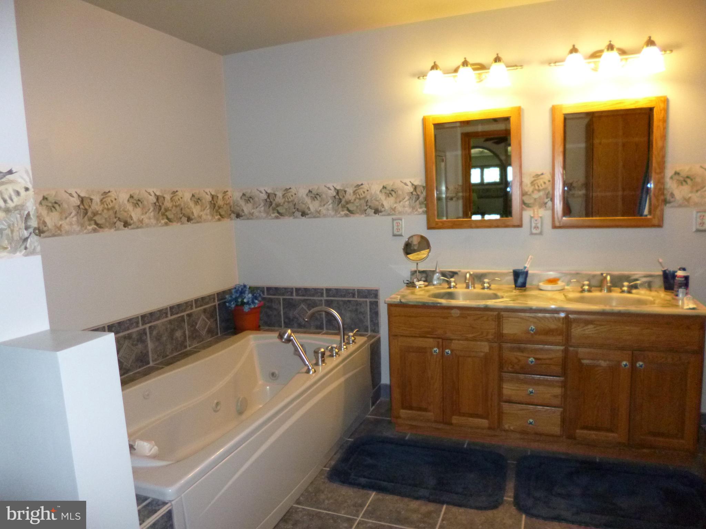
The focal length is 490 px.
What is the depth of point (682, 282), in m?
2.371
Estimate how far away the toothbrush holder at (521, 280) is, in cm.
290.4
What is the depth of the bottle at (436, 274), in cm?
310.9
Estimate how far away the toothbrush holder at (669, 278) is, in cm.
264.7
